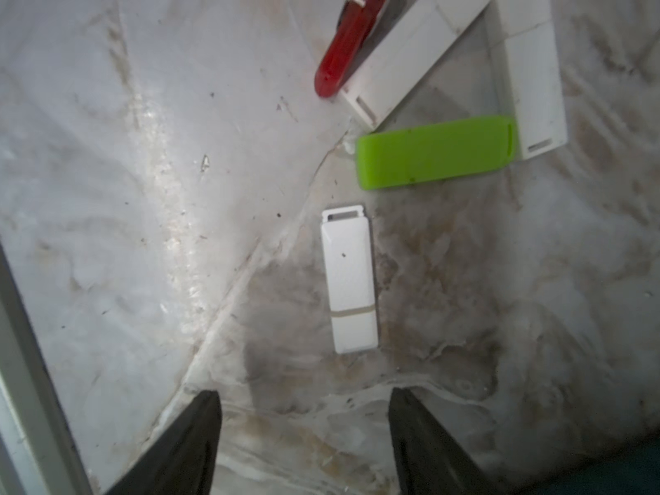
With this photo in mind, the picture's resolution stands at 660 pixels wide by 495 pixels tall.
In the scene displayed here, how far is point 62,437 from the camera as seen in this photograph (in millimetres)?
112

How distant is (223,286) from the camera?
10.9 centimetres

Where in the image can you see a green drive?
(435, 152)

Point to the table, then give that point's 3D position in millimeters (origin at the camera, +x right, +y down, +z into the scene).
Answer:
(88, 193), at (-89, -18, 94)

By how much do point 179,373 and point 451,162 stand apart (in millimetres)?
134

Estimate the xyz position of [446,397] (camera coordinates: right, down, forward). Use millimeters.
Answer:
(54, 66, 136)

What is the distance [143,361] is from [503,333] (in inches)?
6.22

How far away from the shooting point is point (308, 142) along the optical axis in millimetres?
103

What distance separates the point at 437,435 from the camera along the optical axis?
0.244 feet

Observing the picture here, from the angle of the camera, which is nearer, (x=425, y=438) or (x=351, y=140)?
(x=425, y=438)

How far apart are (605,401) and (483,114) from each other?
14.7cm

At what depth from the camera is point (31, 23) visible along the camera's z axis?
8.1 centimetres

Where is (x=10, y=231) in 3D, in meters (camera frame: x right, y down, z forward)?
(-0.118, -0.005, 0.092)

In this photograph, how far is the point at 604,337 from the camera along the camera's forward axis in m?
0.142

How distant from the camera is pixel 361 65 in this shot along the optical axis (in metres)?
0.093

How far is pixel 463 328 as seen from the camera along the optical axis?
129mm

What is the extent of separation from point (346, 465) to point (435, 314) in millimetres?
81

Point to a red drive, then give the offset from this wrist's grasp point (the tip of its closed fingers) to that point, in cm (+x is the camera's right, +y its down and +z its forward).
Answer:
(342,56), offset (1.1, -10.3, -1.2)

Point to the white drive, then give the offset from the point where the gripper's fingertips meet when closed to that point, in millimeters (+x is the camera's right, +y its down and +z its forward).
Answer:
(348, 283), offset (15, -37, 18)
